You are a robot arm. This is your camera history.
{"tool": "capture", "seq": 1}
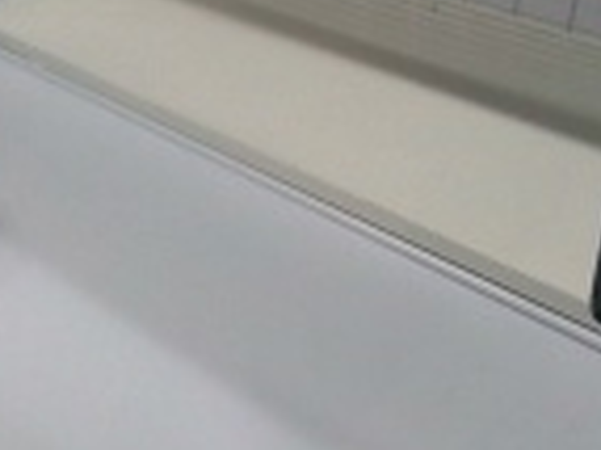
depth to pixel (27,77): 41.1 cm
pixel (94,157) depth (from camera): 36.5 cm
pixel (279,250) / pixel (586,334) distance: 10.0 cm
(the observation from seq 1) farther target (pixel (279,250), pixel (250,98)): Pixel (250,98)
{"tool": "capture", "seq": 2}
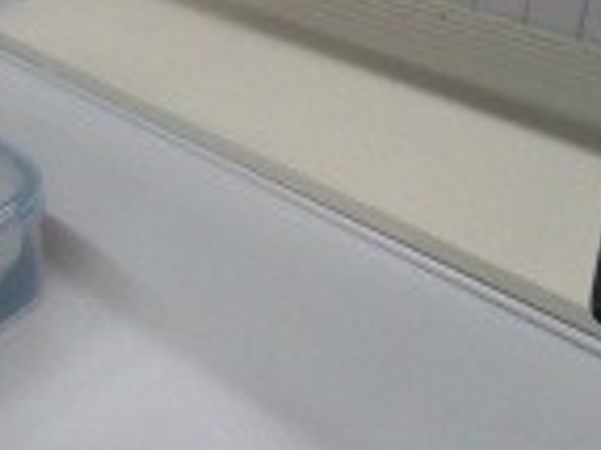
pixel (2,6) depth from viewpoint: 47.9 cm
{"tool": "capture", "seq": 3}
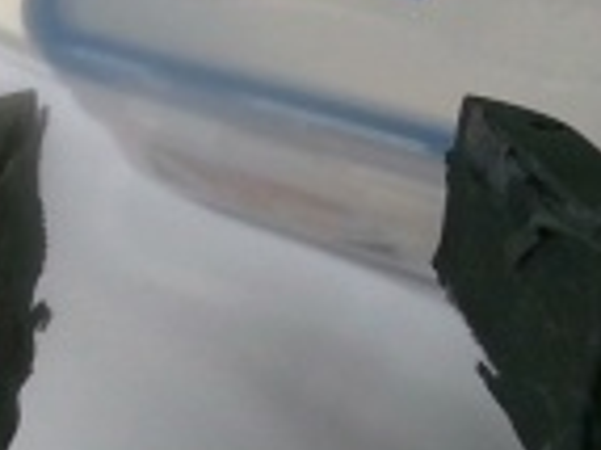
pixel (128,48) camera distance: 15.2 cm
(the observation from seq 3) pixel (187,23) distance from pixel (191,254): 6.6 cm
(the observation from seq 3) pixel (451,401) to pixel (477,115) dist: 9.2 cm
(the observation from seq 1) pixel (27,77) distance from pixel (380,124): 16.7 cm
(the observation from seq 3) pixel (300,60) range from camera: 14.2 cm
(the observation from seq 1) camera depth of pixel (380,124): 36.4 cm
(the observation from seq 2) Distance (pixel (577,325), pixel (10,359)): 17.7 cm
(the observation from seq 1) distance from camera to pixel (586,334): 30.0 cm
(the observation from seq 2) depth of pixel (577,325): 30.2 cm
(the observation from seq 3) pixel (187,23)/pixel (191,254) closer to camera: Pixel (187,23)
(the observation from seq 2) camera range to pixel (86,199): 35.1 cm
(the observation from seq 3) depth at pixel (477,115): 9.8 cm
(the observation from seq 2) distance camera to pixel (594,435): 27.8 cm
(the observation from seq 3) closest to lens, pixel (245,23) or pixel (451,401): Pixel (245,23)
